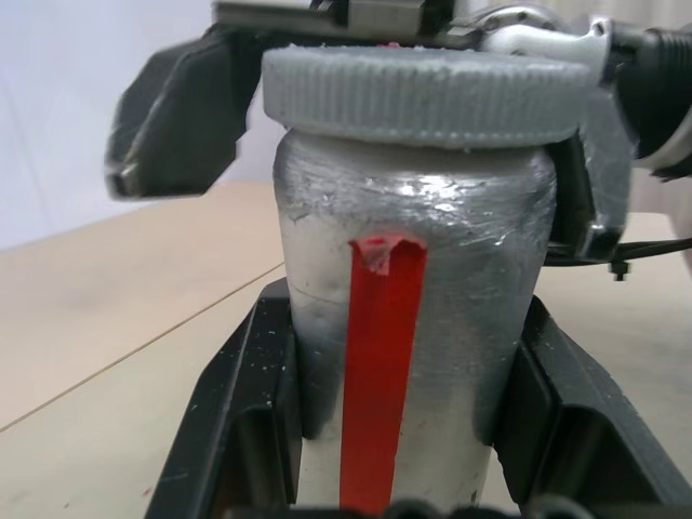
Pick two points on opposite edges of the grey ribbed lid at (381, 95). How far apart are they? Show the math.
Physical span: about 4.6 cm
Opposite edges: (262, 89), (587, 107)
Span in pixels = sqrt((587 - 262)^2 + (107 - 89)^2) = 325 px
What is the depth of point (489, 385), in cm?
6.8
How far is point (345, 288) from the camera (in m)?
0.061
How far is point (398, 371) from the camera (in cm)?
6.2
